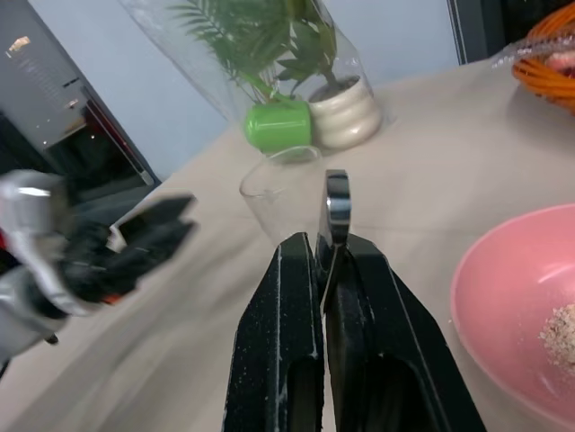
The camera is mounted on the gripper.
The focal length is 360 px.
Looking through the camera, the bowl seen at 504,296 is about 202 millimeters away.
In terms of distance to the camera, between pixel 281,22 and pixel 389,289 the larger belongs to pixel 281,22.
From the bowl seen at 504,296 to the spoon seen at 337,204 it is 188 millimeters.
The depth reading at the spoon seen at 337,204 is 64 millimeters.
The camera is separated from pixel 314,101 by 470 millimeters.
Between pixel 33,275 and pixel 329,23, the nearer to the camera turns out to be pixel 33,275.
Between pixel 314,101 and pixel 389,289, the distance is 436 millimeters.
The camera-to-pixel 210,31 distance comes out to 433 millimeters.
